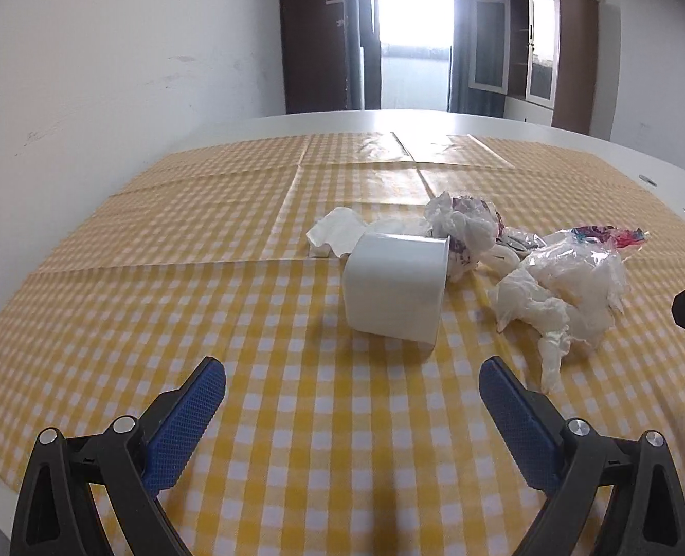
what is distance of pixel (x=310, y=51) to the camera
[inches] From where the picture was taken, pixel (x=310, y=51) is about 72.4 inches away.
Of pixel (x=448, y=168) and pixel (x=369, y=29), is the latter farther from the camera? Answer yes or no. yes
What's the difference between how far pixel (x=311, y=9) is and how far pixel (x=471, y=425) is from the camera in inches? Pixel (x=311, y=9) sits deeper in the scene than pixel (x=471, y=425), by 58.0 inches.
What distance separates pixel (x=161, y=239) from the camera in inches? As far as I can tell, pixel (x=161, y=239) is 13.2 inches from the camera.
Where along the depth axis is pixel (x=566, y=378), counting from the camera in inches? The distance from the camera to pixel (x=566, y=378) is 6.5 inches.
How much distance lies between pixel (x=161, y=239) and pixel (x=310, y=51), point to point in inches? The straight-line distance between pixel (x=161, y=239) and pixel (x=310, y=51) is 85.9 inches.
